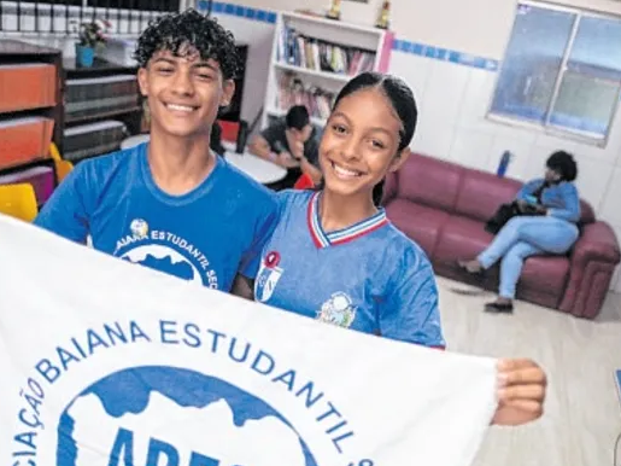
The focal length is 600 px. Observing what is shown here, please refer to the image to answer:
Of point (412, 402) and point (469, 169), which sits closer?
point (412, 402)

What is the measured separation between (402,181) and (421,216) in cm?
48

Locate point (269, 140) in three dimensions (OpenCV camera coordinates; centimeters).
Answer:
(-31, -71, 469)

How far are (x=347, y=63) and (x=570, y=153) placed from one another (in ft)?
6.73

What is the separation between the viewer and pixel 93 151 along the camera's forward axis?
4263mm

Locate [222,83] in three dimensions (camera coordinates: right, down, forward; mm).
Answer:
(-195, -331, 1361)

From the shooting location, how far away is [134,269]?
1.03 m

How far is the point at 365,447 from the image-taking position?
1.00 m

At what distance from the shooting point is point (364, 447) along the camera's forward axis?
1.00 m

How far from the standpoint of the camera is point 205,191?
130 centimetres

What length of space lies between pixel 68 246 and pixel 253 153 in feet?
11.7

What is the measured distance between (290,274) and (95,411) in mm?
436

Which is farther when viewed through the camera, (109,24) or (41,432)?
(109,24)

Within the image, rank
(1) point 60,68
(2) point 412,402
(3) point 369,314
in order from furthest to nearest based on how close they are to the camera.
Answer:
(1) point 60,68 > (3) point 369,314 > (2) point 412,402

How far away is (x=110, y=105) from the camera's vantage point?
14.3 feet

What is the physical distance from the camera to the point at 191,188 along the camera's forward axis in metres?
1.31

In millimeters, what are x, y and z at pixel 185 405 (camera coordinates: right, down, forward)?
(-220, 303, 1059)

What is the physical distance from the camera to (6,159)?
11.8 ft

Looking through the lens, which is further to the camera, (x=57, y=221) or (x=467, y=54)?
(x=467, y=54)

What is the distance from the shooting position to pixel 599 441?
3042 mm

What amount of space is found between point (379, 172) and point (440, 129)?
4402mm

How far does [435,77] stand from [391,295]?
4.48 m

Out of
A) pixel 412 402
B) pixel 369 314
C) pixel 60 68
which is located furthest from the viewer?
pixel 60 68
